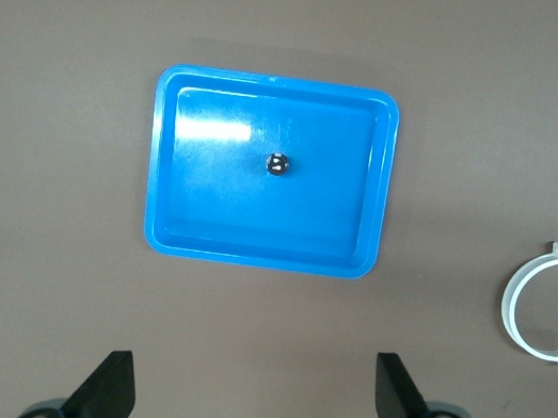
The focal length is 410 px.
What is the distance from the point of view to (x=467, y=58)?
587 mm

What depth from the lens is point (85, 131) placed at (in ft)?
1.960

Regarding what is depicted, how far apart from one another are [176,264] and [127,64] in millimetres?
296

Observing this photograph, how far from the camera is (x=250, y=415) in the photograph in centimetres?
64.7

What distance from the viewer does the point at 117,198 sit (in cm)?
60.8

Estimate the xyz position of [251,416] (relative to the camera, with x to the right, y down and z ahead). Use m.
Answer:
(-0.044, 0.331, 0.648)

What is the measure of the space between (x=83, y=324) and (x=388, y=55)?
1.982 ft

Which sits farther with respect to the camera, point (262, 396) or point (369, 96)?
point (262, 396)

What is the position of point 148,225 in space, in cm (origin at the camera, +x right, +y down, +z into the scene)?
(-18.5, 2.4, 58.8)

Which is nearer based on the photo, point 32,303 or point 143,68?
point 143,68

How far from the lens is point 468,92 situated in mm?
592

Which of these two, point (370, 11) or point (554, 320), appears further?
point (554, 320)

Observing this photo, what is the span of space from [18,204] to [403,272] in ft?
1.913

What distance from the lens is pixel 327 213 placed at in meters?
0.611

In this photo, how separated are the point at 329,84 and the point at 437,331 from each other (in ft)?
1.329

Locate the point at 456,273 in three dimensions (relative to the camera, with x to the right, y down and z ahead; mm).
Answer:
(269, 98, 622)

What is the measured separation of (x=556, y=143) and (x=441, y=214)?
195mm

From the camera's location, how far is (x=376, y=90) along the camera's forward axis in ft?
1.941

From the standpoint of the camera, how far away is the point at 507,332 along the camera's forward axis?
63.1cm

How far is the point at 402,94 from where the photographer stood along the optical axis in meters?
0.592

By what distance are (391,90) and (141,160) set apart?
37.3 cm
